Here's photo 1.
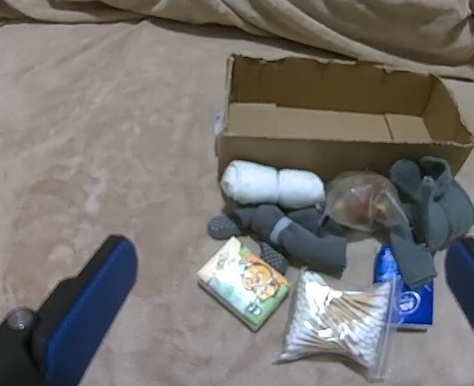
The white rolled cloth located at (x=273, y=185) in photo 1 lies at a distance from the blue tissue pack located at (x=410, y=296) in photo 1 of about 15.3 centimeters.
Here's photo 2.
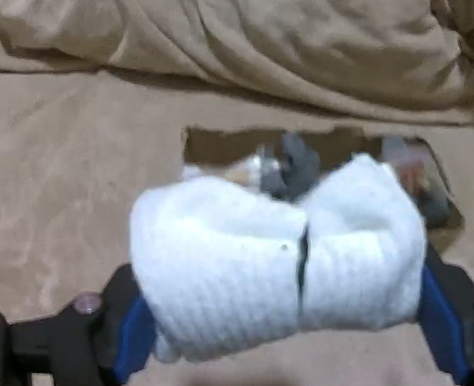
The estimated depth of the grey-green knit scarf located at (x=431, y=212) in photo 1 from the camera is 29.9 centimeters.
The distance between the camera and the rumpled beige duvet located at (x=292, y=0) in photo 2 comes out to 41.5 centimeters.
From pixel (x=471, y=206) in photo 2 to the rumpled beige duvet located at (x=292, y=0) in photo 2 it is 34.2 centimeters.
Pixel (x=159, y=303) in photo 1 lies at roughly 29.7 centimeters from the camera.
